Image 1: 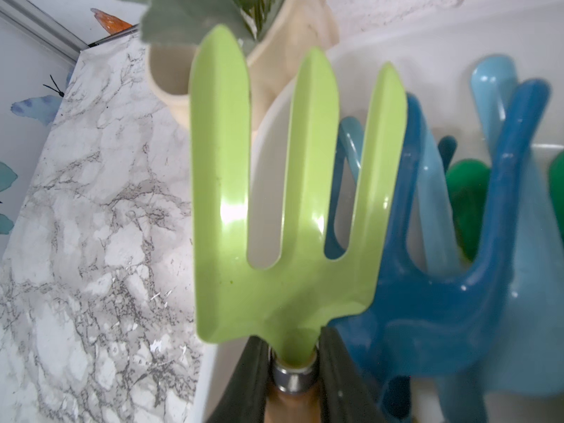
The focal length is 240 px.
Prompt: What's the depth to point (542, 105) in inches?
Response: 2.8 inches.

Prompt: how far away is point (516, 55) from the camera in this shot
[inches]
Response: 3.0 inches.

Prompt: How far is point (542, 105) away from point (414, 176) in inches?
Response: 1.6 inches.

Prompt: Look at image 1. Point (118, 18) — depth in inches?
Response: 13.8 inches.

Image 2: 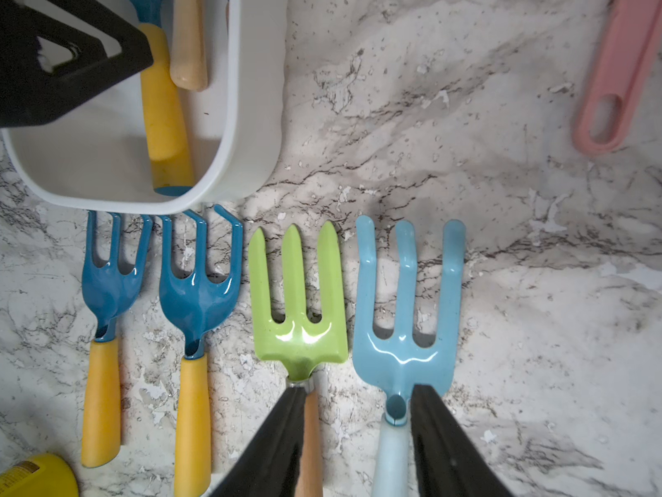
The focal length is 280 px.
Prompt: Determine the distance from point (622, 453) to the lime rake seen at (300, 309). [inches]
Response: 7.9 inches.

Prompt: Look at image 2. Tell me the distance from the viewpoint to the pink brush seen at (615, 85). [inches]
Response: 5.1 inches.

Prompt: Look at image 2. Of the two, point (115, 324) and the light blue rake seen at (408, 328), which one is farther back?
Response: Point (115, 324).

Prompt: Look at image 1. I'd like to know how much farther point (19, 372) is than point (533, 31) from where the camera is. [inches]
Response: 7.3 inches.

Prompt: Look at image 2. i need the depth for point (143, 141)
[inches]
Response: 9.0 inches.

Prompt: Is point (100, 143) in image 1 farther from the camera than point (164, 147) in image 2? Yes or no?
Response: Yes.

